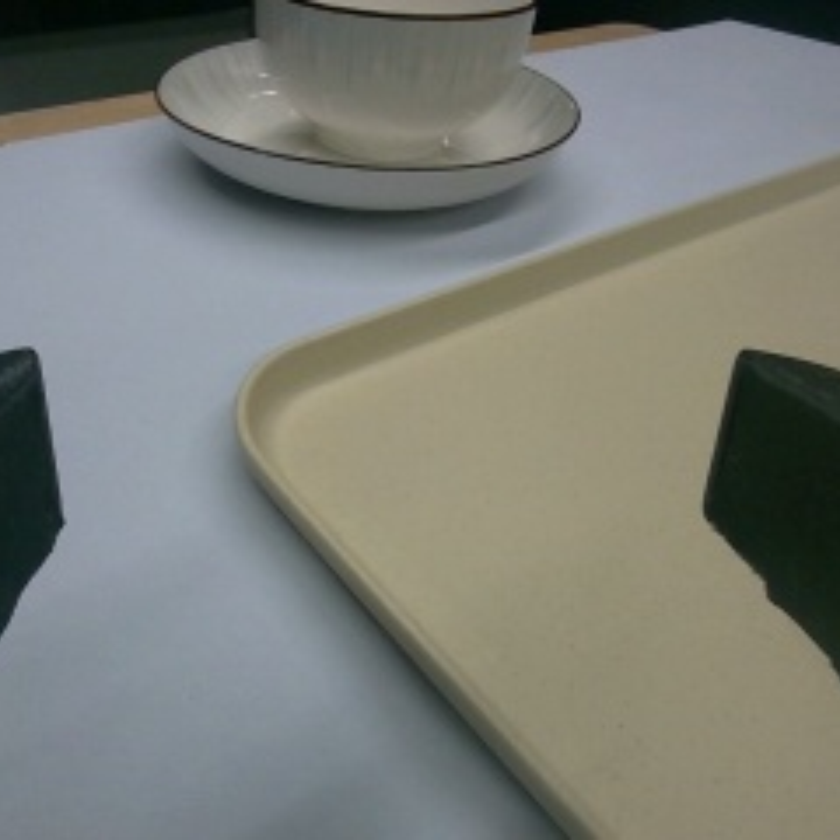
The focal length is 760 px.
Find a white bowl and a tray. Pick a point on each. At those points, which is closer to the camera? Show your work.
White bowl: at (393, 68), depth ~ 27.6 cm
Tray: at (477, 432), depth ~ 20.1 cm
Comparison: 20.1 < 27.6
Closer to the camera: tray
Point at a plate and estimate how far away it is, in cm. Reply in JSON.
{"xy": [540, 113], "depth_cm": 34.5}
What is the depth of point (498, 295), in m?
0.244
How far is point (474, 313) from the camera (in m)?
0.240
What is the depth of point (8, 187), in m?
0.314
